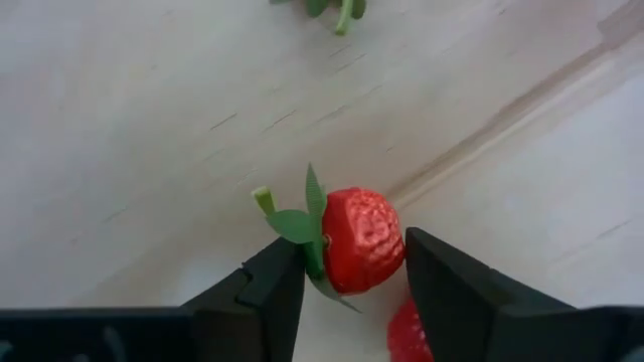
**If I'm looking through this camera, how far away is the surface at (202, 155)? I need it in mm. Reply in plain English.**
The camera sees the surface at (202, 155) at a depth of 115 mm.

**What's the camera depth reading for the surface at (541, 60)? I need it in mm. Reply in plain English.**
In camera coordinates, the surface at (541, 60) has a depth of 110 mm.

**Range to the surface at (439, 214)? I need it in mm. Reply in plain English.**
The surface at (439, 214) sits 119 mm from the camera.

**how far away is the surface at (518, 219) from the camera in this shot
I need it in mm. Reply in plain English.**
Measured from the camera, the surface at (518, 219) is 120 mm away.

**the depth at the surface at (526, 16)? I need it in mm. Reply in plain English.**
The photo places the surface at (526, 16) at a depth of 108 mm.

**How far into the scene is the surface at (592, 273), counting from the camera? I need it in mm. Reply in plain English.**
In this image, the depth of the surface at (592, 273) is roughly 124 mm.

